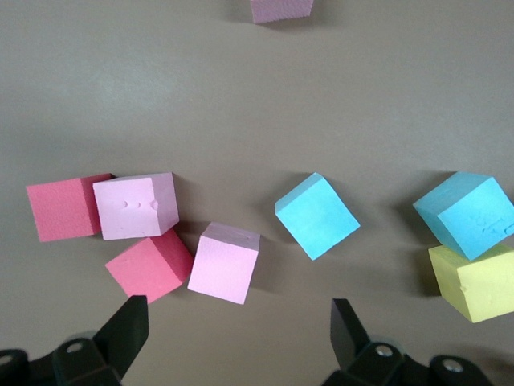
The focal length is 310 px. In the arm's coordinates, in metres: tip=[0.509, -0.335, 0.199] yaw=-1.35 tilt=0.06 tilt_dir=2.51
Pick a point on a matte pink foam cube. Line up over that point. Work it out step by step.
Matte pink foam cube: at (138, 204)
Going straight down, the gripper lands at: (259, 226)
Gap right in the image ≈ -0.118 m
Gap up in the image ≈ 0.037 m
Image right, in the arm's axes = (cos(yaw), sin(yaw)) = (cos(-1.35), sin(-1.35)) = (0.219, -0.976)
Image up, in the arm's axes = (-sin(yaw), cos(yaw)) = (0.976, 0.219)
Move = gap right × image right + gap up × image up = -0.118 × (0.219, -0.976) + 0.037 × (0.976, 0.219) = (0.010, 0.123) m
Goal = tip + move = (0.509, -0.335) + (0.010, 0.123) = (0.519, -0.212) m
Length of the move = √(0.010² + 0.123²) = 0.123 m
Already lined up (within 0.02 m)? 0.123 ≥ 0.02, so no
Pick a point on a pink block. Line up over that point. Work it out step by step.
Pink block: at (65, 211)
Going straight down, the gripper lands at: (259, 226)
Gap right in the image ≈ -0.195 m
Gap up in the image ≈ 0.030 m
Image right, in the arm's axes = (cos(yaw), sin(yaw)) = (cos(-1.35), sin(-1.35)) = (0.219, -0.976)
Image up, in the arm's axes = (-sin(yaw), cos(yaw)) = (0.976, 0.219)
Move = gap right × image right + gap up × image up = -0.195 × (0.219, -0.976) + 0.030 × (0.976, 0.219) = (-0.013, 0.197) m
Goal = tip + move = (0.509, -0.335) + (-0.013, 0.197) = (0.496, -0.138) m
Length of the move = √((-0.013)² + 0.197²) = 0.197 m
Already lined up (within 0.02 m)? 0.197 ≥ 0.02, so no
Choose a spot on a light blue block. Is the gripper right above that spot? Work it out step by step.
Light blue block: at (311, 211)
Going straight down, the gripper lands at: (259, 226)
Gap right in the image ≈ 0.053 m
Gap up in the image ≈ 0.028 m
Image right, in the arm's axes = (cos(yaw), sin(yaw)) = (cos(-1.35), sin(-1.35)) = (0.219, -0.976)
Image up, in the arm's axes = (-sin(yaw), cos(yaw)) = (0.976, 0.219)
Move = gap right × image right + gap up × image up = 0.053 × (0.219, -0.976) + 0.028 × (0.976, 0.219) = (0.039, -0.046) m
Goal = tip + move = (0.509, -0.335) + (0.039, -0.046) = (0.548, -0.381) m
Length of the move = √(0.039² + (-0.046)²) = 0.060 m
Lined up (within 0.02 m)? 0.060 ≥ 0.02, so no
